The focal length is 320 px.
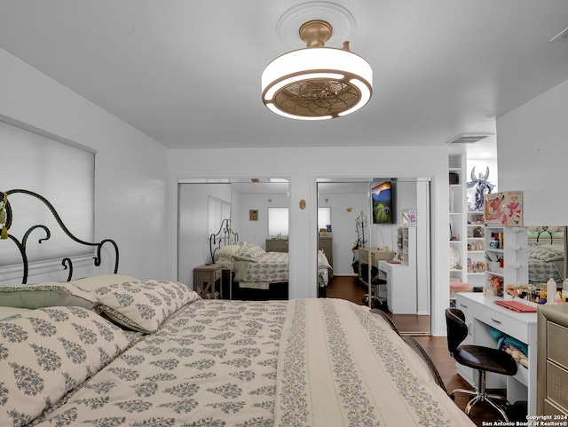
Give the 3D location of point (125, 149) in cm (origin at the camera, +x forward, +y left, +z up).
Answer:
(330, 161, 65)

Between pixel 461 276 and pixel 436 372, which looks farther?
pixel 461 276

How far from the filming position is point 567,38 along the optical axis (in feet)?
5.85

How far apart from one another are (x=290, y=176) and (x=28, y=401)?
3569mm

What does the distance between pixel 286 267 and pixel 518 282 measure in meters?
2.56

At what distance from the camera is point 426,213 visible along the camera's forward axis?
442cm

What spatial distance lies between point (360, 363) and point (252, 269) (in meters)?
3.07

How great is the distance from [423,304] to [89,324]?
4.08m

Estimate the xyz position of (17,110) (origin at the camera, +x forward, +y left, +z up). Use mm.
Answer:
(2059, 1693, 654)

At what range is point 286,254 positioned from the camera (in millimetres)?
4465

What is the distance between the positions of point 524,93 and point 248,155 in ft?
9.92

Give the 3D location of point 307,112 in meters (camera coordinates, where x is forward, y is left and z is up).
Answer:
(1.86, -0.13, 0.58)

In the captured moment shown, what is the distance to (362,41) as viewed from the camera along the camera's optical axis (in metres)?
1.84

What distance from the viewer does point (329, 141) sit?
13.3ft

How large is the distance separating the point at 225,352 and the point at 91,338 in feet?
2.10

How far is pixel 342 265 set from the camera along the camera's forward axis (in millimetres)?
4652

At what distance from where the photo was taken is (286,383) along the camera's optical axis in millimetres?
1342

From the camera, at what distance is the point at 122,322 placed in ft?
6.43

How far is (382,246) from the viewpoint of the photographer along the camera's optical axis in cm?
445

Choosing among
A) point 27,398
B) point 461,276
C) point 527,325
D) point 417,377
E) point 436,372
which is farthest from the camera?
point 461,276

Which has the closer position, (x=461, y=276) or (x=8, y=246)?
(x=8, y=246)

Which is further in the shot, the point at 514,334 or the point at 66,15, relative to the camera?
the point at 514,334

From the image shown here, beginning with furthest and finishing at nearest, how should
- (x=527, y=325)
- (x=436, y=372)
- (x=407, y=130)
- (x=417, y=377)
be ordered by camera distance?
1. (x=407, y=130)
2. (x=527, y=325)
3. (x=436, y=372)
4. (x=417, y=377)
